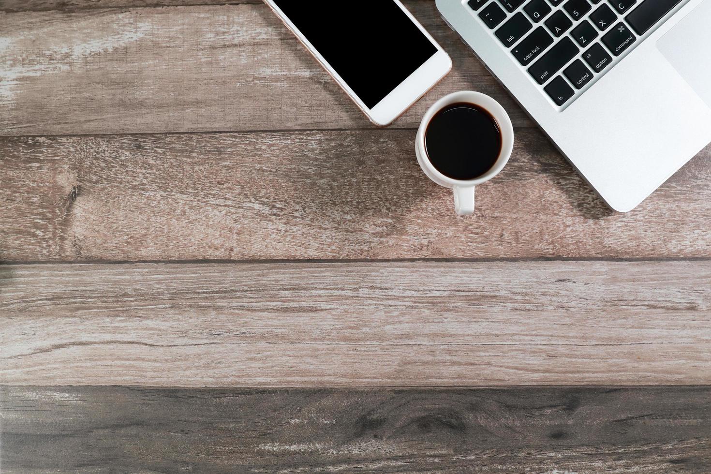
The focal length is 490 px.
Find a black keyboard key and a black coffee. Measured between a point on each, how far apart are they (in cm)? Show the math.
Black keyboard key: at (553, 60), depth ≈ 36.3 cm
Black coffee: at (463, 140), depth ≈ 36.2 cm
Difference in the image plane ≈ 8.9 cm
Depth difference = 36.3 − 36.2 = 0.1 cm
Distance = √(difference in the image plane² + depth difference²) = √(8.9² + 0.1²) = 8.9 cm
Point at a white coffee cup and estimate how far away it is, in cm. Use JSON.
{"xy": [468, 184], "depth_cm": 34.0}
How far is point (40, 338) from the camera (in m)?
0.410
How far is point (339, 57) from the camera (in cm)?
38.4
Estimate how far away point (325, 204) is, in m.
0.402
